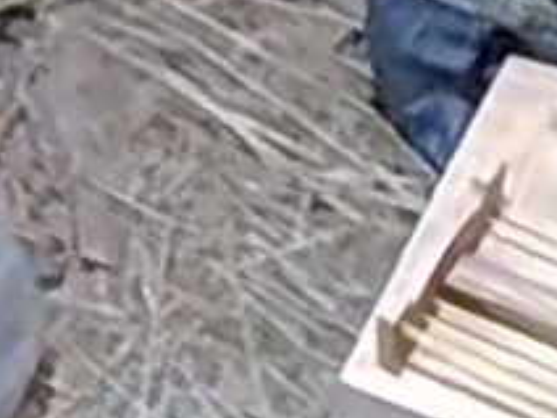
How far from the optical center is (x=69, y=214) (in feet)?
3.449

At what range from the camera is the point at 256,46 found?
1.137 metres

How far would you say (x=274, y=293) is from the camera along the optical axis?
102.7 cm

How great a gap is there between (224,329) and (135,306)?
5.0cm

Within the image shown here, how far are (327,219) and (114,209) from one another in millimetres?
117

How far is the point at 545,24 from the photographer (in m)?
1.090

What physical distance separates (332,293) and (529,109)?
0.197m

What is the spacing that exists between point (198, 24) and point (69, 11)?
7.8 cm

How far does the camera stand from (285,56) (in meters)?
1.129

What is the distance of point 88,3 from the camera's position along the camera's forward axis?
3.713ft

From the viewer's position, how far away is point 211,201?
1056 millimetres

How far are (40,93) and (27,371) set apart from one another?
185 mm

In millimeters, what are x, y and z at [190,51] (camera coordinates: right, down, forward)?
(-52, -93, 1125)

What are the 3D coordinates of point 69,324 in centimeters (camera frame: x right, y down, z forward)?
(-11.1, 6.1, 101.8)

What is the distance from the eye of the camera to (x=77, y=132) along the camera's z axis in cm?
107.7

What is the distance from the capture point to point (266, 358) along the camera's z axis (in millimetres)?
1008

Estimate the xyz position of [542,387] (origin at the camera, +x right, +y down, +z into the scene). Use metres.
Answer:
(0.108, 0.073, 0.791)
